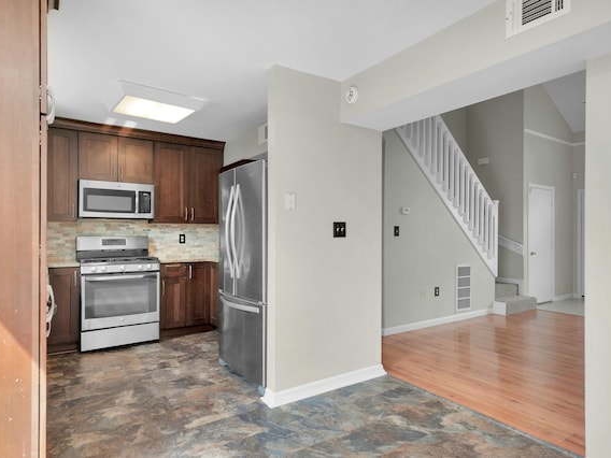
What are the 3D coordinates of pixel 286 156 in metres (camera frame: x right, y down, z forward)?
(-0.14, -0.54, 2.98)

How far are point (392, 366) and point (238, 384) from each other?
54.7 inches

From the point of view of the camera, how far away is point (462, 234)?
5538 millimetres

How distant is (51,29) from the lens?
98.0 inches

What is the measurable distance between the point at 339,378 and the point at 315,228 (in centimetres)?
123

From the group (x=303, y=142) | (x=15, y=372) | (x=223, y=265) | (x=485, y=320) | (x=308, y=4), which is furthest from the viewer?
(x=485, y=320)

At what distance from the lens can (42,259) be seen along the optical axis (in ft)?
5.49

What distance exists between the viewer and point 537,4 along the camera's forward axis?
6.35ft

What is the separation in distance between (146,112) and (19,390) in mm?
2993

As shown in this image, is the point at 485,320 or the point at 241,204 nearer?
the point at 241,204

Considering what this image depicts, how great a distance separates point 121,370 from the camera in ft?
12.0

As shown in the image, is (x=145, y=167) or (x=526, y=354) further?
(x=145, y=167)

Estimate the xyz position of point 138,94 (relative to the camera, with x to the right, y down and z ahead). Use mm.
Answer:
(-1406, -1135, 3411)

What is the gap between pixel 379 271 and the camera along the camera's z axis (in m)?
3.49

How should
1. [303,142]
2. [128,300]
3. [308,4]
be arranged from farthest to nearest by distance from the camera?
1. [128,300]
2. [303,142]
3. [308,4]

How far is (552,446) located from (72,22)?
373cm

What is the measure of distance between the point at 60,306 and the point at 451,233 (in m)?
4.73

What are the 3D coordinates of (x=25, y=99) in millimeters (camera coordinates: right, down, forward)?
(-1100, -509, 1604)

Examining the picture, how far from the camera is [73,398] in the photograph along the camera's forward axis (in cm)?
304

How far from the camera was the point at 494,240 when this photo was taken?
19.9 ft

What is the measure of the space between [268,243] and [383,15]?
1679 millimetres

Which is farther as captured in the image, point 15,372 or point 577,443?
point 577,443

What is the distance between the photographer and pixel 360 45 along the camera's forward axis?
8.68ft
